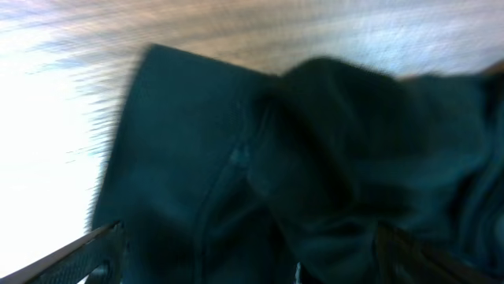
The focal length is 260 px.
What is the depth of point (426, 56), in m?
0.183
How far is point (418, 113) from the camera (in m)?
0.180
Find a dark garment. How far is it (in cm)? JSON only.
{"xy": [264, 164], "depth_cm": 15.5}
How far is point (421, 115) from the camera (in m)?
0.181
